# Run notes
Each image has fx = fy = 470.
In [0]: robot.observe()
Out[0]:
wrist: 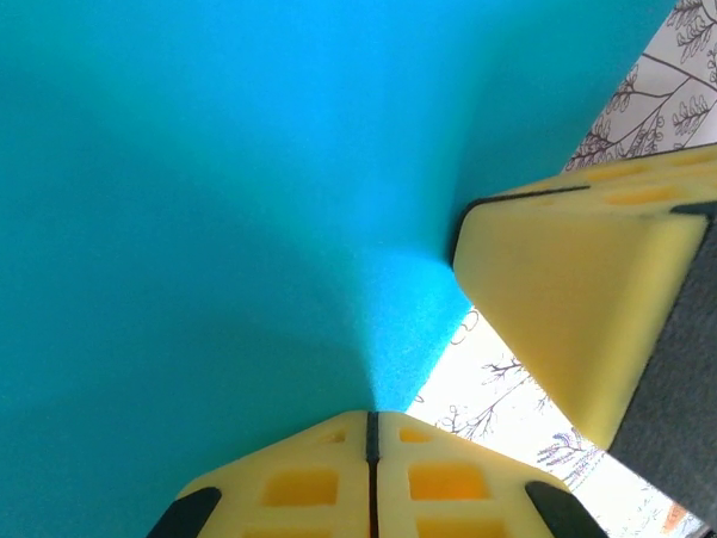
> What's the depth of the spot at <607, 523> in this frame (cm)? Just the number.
19.8
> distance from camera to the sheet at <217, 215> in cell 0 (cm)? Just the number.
6.4
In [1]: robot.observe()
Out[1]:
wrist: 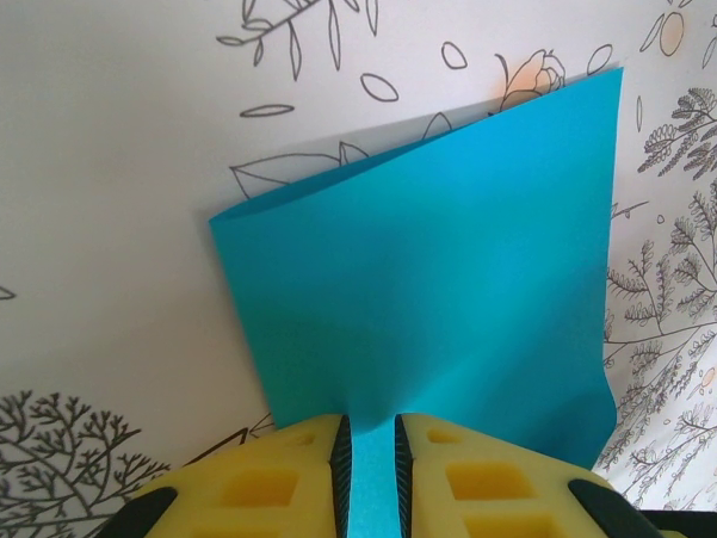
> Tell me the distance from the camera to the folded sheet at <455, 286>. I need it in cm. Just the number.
9.4
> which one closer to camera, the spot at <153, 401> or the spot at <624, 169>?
spot at <153, 401>
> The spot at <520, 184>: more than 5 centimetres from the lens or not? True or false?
true
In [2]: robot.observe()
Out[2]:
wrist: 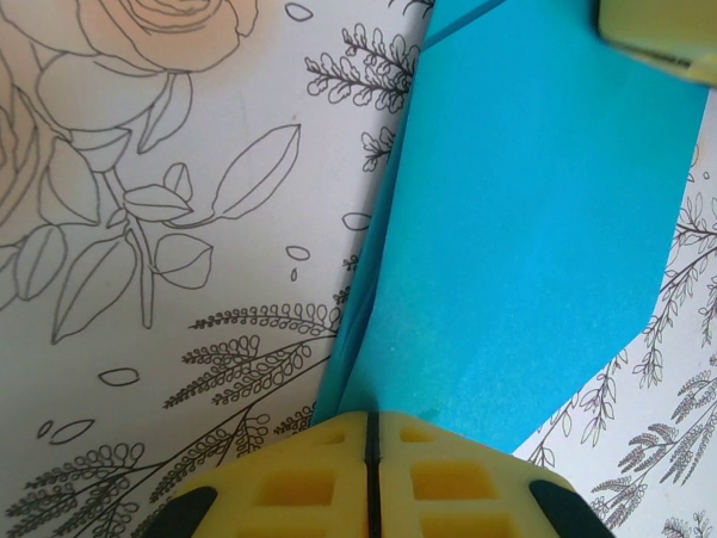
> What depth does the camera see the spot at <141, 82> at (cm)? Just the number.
6.8
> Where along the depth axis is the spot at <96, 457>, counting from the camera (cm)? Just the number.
7.3
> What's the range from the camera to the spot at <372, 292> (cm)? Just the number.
9.0
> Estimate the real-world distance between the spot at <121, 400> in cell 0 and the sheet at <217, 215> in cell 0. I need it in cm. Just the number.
3.0
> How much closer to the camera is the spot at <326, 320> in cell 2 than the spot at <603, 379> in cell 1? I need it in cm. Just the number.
5.4
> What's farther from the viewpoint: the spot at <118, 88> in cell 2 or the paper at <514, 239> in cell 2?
paper at <514, 239> in cell 2
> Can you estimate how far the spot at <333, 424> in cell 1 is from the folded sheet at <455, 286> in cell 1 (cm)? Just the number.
3.6
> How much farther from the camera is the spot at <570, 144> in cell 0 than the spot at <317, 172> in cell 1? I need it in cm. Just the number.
2.7
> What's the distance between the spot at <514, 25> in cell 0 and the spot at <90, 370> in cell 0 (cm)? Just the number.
8.7
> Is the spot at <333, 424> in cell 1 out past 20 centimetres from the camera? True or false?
false
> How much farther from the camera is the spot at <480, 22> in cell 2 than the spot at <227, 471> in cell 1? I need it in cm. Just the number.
2.1
